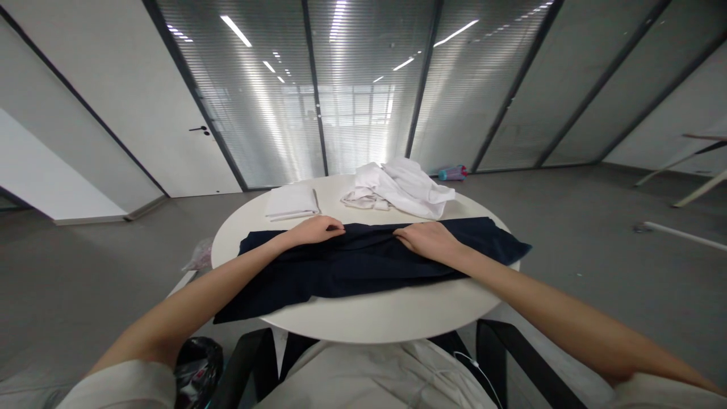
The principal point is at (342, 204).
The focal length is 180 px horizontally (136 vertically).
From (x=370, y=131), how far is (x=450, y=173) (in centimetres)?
523.4

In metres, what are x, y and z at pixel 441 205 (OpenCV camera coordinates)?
(0.276, 0.002, 0.502)

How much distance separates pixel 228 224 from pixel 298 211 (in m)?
0.204

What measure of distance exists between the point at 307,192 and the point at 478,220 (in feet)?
1.750

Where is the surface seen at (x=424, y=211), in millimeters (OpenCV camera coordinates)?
(234, 26, 511)

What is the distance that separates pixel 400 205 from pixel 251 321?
1.697ft

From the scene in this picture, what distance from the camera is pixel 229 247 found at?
44.0 centimetres

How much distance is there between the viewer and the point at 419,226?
0.320m

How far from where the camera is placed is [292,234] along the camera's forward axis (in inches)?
13.09

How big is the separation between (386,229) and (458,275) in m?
0.191

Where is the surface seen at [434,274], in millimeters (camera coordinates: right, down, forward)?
(158, 160, 309)

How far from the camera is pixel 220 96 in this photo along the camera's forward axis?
1.697 meters

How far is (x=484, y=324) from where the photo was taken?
411 millimetres

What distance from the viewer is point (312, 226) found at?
34.8 centimetres

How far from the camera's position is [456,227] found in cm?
44.3

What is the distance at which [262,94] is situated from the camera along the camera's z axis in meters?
3.145

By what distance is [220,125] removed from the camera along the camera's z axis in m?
1.888

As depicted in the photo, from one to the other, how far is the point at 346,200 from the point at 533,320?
48.8 cm
